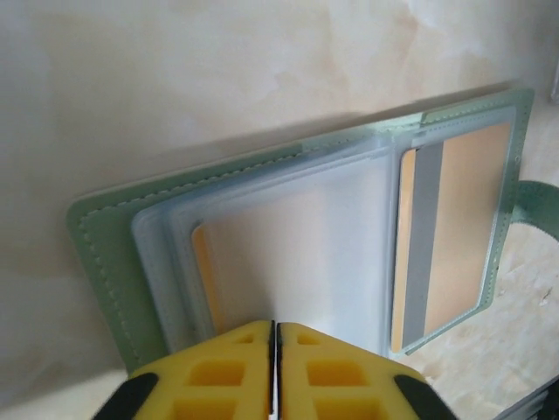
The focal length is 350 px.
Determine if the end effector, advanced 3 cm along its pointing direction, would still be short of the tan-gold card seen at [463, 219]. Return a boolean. true
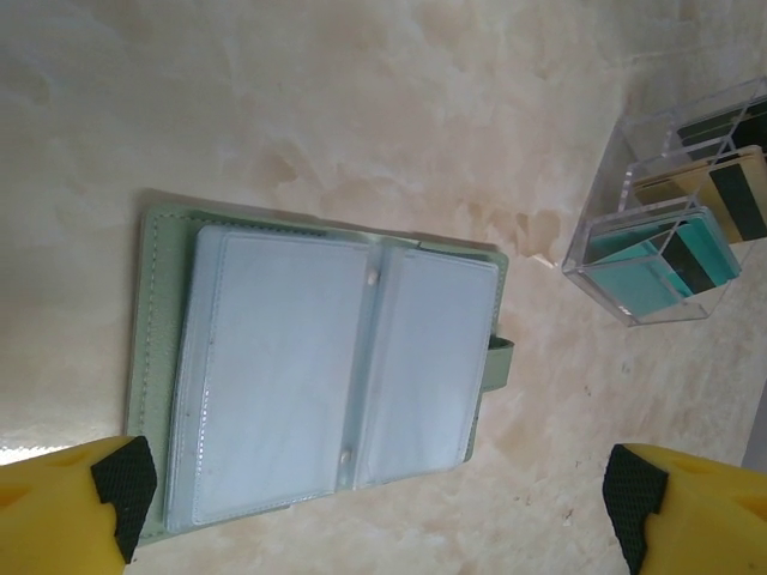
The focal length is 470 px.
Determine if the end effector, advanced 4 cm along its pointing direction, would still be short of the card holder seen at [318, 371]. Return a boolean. true
